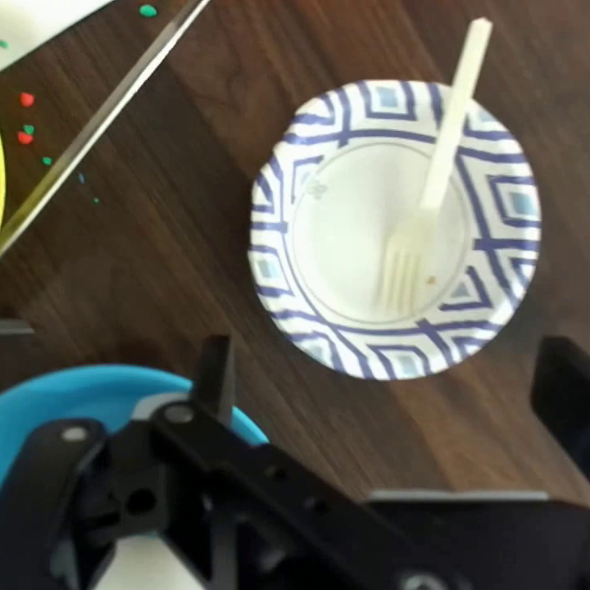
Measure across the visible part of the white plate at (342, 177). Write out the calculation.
True span ~ 15.2 cm
Edge pixels: (252, 222), (539, 238)
Span in the image = sqrt((539 - 252)**2 + (238 - 222)**2) = 287 px
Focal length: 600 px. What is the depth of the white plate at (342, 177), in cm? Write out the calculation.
Depth = focal length * true span / span in the image = 600 * 15.2 / 287 = 31.8 cm
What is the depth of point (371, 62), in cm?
32.8
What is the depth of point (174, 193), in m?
0.32
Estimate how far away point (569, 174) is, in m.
0.35
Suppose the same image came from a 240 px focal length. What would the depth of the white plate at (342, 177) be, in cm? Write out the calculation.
Depth = focal length * true span / span in the image = 240 * 15.2 / 287 = 12.7 cm
